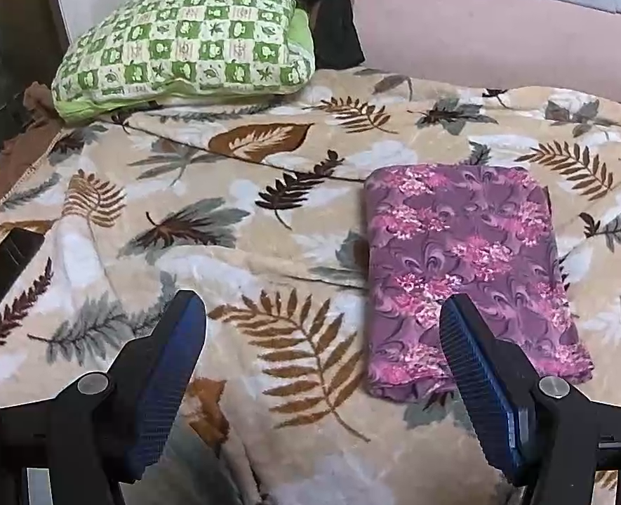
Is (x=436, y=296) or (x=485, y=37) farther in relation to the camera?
(x=485, y=37)

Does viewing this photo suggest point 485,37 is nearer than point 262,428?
No

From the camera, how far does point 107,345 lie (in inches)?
15.45

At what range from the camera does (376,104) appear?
73.1 centimetres

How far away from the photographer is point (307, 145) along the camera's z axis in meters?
0.648

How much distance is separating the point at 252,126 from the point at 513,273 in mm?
468

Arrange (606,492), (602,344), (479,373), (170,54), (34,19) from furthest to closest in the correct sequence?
(34,19)
(170,54)
(602,344)
(606,492)
(479,373)

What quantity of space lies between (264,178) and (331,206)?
0.111 meters

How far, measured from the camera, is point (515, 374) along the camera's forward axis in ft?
0.270

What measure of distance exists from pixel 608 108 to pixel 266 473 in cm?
82.4

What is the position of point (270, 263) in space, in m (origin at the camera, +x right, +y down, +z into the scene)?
(-0.044, 0.012, 0.476)

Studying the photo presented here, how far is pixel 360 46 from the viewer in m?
0.737

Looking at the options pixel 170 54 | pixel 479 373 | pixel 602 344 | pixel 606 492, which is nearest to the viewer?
pixel 479 373

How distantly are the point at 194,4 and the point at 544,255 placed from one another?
0.684 meters

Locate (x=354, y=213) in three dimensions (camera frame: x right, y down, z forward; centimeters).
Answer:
(5.6, -4.9, 54.5)

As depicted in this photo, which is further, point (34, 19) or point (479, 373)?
point (34, 19)

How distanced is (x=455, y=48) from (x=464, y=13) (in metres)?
0.079

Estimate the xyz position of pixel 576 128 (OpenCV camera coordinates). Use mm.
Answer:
(478, -209, 645)

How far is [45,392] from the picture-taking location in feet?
1.229

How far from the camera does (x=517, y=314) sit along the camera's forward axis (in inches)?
14.98

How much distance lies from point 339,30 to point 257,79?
200mm

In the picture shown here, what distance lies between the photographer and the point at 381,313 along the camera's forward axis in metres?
0.387

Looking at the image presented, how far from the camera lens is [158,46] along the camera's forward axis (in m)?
0.644
